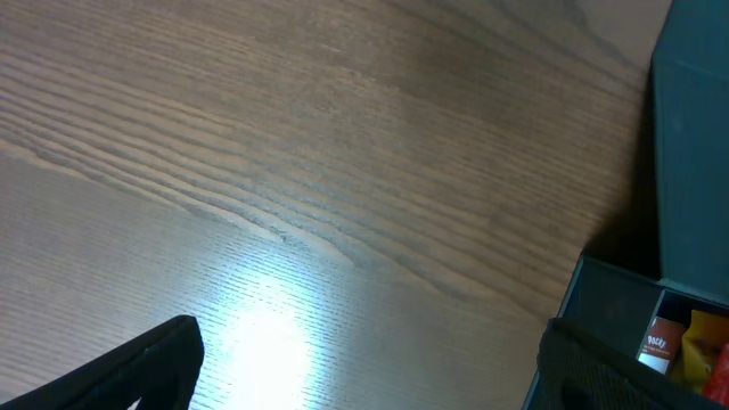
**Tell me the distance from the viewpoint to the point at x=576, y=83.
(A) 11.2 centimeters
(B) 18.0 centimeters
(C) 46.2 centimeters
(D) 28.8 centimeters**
(D) 28.8 centimeters

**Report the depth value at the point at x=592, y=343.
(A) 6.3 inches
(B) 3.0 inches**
(B) 3.0 inches

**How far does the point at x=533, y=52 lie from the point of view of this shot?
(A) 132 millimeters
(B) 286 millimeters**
(B) 286 millimeters

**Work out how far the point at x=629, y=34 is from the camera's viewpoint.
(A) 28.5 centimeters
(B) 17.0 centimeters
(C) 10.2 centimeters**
(A) 28.5 centimeters

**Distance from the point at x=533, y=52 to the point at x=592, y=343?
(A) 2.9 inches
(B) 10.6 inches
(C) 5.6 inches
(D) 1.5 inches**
(B) 10.6 inches

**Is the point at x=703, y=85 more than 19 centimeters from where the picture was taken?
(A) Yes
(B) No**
(A) Yes

